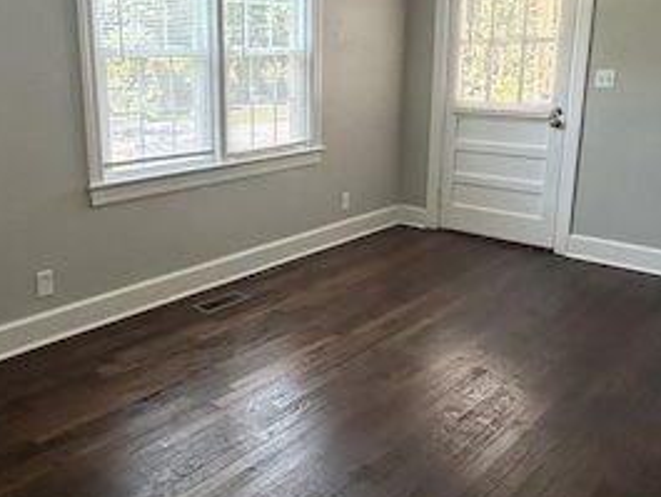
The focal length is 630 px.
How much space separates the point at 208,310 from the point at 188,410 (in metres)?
1.04

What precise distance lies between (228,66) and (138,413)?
212 cm

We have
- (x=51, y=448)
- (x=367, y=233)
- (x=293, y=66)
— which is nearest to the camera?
(x=51, y=448)

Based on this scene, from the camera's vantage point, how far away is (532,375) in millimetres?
3015

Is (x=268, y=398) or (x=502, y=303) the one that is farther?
(x=502, y=303)

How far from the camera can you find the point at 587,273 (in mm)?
4399

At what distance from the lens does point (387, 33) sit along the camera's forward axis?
4.98m

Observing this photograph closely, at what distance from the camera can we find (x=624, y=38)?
422cm

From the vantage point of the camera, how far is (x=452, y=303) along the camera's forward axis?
3.82 meters

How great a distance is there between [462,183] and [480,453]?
3.13 metres

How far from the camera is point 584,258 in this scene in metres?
4.68

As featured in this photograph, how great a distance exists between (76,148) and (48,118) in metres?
0.21

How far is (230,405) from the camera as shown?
2.64 meters

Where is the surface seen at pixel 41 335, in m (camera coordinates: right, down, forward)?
(-1.46, 0.43, 3.06)

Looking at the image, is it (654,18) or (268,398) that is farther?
(654,18)

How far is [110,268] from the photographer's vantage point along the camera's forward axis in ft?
11.0

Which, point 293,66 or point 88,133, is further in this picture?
point 293,66

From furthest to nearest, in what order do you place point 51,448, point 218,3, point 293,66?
point 293,66, point 218,3, point 51,448

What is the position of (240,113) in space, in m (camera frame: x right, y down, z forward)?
(-0.59, -0.86, 3.90)

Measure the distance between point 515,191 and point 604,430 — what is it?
2638mm

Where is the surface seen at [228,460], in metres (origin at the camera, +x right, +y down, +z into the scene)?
(-0.38, 0.75, 2.29)

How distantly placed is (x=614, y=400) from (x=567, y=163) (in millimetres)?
2221

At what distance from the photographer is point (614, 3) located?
13.8 feet
